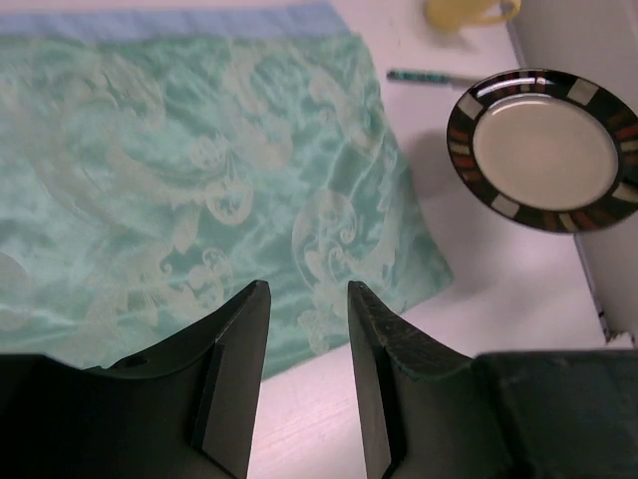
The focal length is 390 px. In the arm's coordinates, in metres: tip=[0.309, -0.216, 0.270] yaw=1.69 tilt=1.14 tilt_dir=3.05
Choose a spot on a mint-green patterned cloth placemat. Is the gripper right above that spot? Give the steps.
Mint-green patterned cloth placemat: pixel (177, 170)
Where the gripper would land: (202, 311)
Error right in the image: about -0.032 m
Error up in the image: about 0.138 m
Image right, in the arm's axes = (cos(yaw), sin(yaw)) = (cos(1.69), sin(1.69)) = (-0.119, 0.993)
Image up, in the arm's axes = (-sin(yaw), cos(yaw)) = (-0.993, -0.119)
Move = error right * image right + error up * image up = -0.032 * (-0.119, 0.993) + 0.138 * (-0.993, -0.119) = (-0.133, -0.048) m
New position = tip + move = (0.309, -0.216) + (-0.133, -0.048) = (0.176, -0.264) m
Length of the move = sqrt((-0.133)^2 + (-0.048)^2) = 0.141 m
Lined up (within 0.02 m)? 0.141 >= 0.02, so no
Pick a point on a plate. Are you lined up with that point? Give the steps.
Plate: pixel (543, 142)
Where the gripper would land: (202, 311)
Error right in the image: about 0.363 m
Error up in the image: about 0.198 m
Image right, in the arm's axes = (cos(yaw), sin(yaw)) = (cos(1.69), sin(1.69)) = (-0.119, 0.993)
Image up, in the arm's axes = (-sin(yaw), cos(yaw)) = (-0.993, -0.119)
Move = error right * image right + error up * image up = 0.363 * (-0.119, 0.993) + 0.198 * (-0.993, -0.119) = (-0.240, 0.337) m
New position = tip + move = (0.309, -0.216) + (-0.240, 0.337) = (0.069, 0.121) m
Length of the move = sqrt((-0.240)^2 + 0.337^2) = 0.414 m
Lined up (within 0.02 m)? 0.414 >= 0.02, so no
